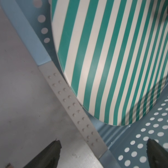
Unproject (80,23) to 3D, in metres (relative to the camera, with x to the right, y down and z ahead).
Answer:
(-0.002, -0.061, 0.105)

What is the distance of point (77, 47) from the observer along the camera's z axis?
108 mm

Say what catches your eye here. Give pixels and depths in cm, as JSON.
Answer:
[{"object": "plate", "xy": [114, 65], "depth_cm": 13.8}]

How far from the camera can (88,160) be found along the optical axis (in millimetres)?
145

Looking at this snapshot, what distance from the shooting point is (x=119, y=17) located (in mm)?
126

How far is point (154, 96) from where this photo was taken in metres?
0.193

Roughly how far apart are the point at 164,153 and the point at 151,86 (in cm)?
15.6

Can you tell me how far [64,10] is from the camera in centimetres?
9.5

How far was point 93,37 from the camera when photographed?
0.378 ft

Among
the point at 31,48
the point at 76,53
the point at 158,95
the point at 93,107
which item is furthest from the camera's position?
the point at 158,95

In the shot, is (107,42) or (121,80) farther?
(121,80)

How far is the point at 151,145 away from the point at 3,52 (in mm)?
217

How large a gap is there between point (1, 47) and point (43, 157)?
0.158 m

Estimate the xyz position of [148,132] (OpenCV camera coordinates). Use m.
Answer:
(0.109, 0.076, 0.145)

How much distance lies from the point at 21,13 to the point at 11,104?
0.359 feet

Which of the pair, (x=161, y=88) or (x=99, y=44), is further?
(x=161, y=88)

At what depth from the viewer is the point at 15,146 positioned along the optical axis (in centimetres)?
13.0

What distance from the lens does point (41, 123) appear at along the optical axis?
14.2cm
